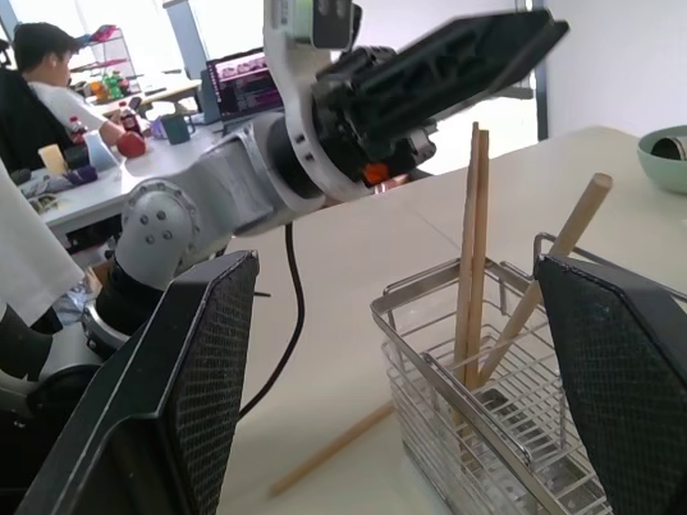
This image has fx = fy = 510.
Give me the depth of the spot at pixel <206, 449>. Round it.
~0.07 meters

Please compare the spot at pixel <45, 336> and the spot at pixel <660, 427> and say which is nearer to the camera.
the spot at pixel <660, 427>

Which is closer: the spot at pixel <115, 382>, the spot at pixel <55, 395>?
the spot at pixel <115, 382>

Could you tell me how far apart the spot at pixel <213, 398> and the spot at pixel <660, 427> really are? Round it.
~0.06 meters

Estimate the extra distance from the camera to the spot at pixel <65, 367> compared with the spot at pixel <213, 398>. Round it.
~0.25 meters

